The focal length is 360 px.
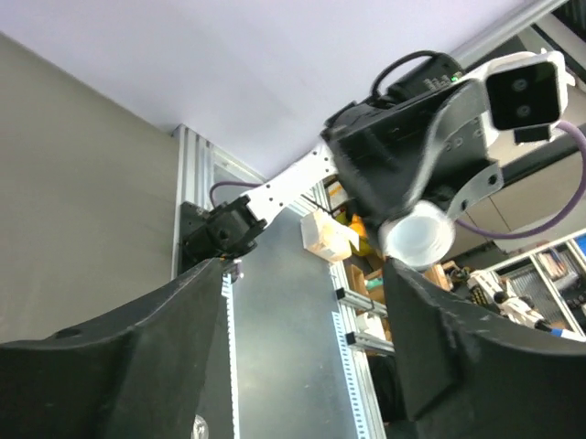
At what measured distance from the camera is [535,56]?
22.7 cm

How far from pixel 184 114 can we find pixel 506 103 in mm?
677

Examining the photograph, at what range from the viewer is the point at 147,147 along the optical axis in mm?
680

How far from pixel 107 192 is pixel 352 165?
47.9 centimetres

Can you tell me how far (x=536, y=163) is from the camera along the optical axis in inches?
145.91

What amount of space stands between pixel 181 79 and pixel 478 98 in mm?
624

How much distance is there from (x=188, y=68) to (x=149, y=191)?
0.25m

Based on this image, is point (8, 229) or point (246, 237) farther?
point (246, 237)

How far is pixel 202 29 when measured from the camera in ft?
2.06

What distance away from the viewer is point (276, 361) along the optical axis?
67.5 cm

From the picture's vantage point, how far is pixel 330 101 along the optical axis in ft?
2.69

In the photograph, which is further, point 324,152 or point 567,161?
point 567,161

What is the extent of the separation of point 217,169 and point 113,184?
0.29 m

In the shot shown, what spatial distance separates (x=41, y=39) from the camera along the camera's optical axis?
1.932ft

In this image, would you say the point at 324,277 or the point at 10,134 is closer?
the point at 10,134

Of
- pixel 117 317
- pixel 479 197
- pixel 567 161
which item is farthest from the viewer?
pixel 567 161

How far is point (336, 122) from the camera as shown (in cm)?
34.6

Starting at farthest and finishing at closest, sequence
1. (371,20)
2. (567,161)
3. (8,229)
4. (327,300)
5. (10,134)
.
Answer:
(567,161), (327,300), (371,20), (10,134), (8,229)

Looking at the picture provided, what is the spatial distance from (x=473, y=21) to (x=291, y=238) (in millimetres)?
626

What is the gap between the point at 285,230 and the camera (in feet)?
3.07

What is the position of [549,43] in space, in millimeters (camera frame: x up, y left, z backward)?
(2035, -2903, -4073)

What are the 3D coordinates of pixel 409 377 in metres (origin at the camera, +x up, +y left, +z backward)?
(-0.050, -0.035, -0.112)

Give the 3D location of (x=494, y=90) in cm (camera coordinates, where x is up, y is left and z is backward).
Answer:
(8.9, -13.5, -24.3)
